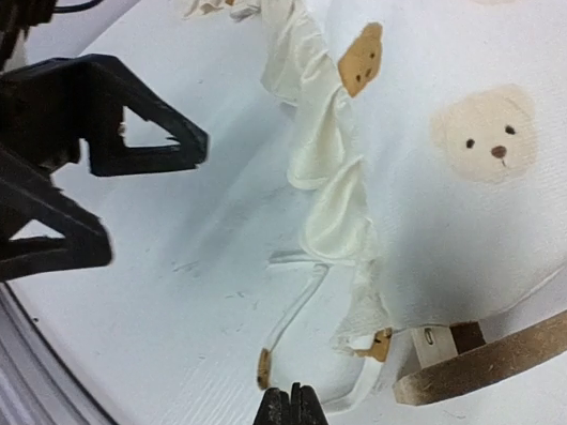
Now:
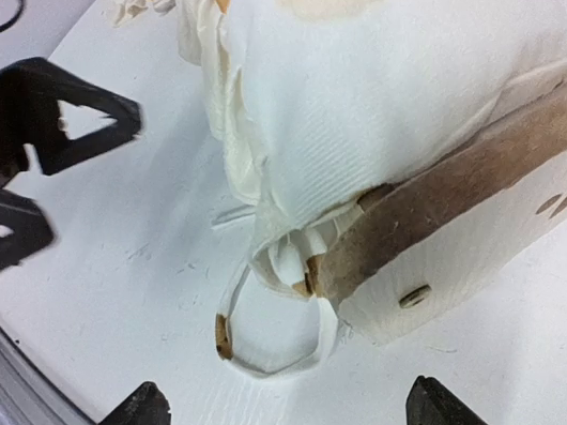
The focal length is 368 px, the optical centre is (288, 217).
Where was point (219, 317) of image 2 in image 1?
[264, 351]
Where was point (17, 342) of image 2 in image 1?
[35, 320]
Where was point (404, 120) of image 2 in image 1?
[507, 277]
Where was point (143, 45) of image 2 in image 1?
[212, 50]
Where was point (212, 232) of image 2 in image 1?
[266, 268]
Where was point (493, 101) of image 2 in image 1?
[566, 265]
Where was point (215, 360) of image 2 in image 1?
[251, 387]
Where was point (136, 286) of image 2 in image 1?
[179, 299]
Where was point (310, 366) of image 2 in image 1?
[342, 409]
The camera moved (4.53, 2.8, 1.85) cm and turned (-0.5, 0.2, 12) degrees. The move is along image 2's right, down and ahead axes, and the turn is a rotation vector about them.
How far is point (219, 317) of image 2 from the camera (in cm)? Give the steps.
Same point in image 1: (264, 351)
Lens distortion: too large to triangulate
Estimated depth ≈ 22.8 cm
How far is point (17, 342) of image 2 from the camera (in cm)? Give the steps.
Same point in image 1: (35, 320)
Lens distortion: too large to triangulate
Estimated depth ≈ 29.2 cm
